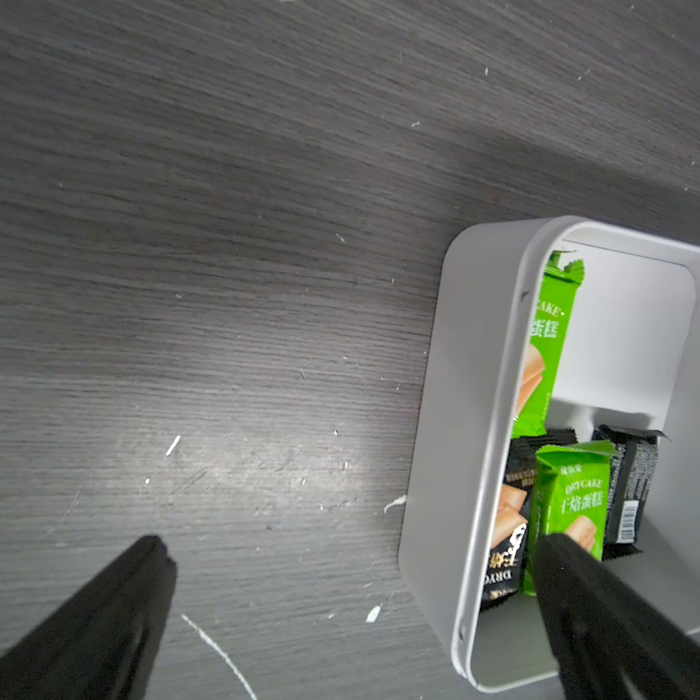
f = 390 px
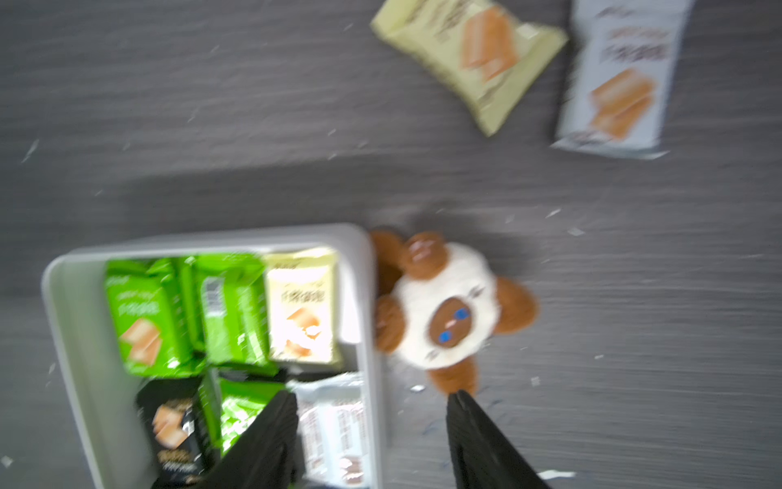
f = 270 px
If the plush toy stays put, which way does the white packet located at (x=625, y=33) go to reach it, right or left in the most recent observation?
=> left
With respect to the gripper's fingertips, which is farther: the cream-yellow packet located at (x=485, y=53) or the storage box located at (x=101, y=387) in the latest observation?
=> storage box
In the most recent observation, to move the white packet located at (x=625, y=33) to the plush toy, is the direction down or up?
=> down
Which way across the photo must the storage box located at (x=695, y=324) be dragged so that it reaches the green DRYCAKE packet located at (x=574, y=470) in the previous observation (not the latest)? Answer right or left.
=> left
